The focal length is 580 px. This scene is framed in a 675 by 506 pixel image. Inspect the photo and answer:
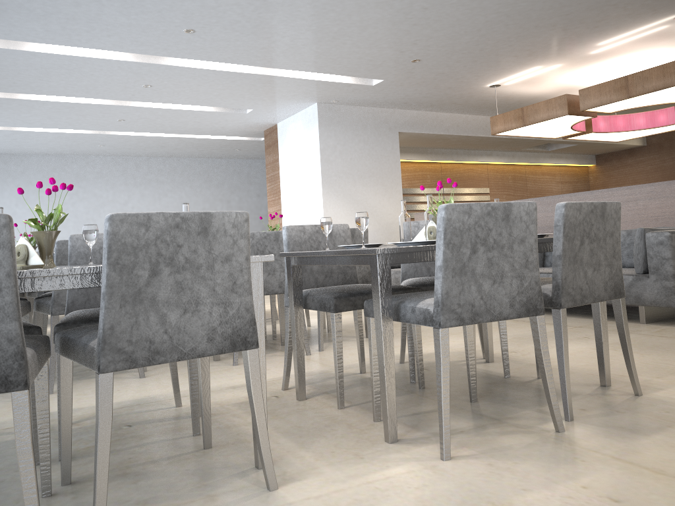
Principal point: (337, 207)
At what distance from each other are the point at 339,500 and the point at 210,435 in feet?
2.06

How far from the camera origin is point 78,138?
8864mm

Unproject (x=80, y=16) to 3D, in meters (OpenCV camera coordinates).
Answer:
(-1.96, -1.45, 4.44)

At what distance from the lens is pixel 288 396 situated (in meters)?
2.57

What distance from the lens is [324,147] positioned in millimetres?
7498

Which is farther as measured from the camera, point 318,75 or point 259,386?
point 318,75

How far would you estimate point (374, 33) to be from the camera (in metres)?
5.14

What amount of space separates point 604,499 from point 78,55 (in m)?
5.32

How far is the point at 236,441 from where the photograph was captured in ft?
6.58

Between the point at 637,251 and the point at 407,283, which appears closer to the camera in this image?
the point at 407,283

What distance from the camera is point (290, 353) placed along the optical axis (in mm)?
2691

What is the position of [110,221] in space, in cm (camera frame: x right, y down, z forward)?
(-54, 3, 139)

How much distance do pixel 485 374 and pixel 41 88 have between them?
219 inches

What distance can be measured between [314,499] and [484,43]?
4913 mm

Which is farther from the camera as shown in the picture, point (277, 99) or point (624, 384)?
point (277, 99)

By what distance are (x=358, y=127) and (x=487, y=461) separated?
6.35 metres

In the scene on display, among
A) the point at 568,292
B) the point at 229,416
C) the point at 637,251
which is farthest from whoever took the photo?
the point at 637,251

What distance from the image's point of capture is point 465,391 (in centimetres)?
249

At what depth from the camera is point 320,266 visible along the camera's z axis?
280 centimetres

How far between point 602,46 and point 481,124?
3051 mm

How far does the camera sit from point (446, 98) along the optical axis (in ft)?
25.2

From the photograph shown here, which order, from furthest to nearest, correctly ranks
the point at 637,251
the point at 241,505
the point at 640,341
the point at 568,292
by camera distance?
the point at 637,251 > the point at 640,341 > the point at 568,292 > the point at 241,505

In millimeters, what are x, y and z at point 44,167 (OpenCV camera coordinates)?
(-5020, -677, 9984)
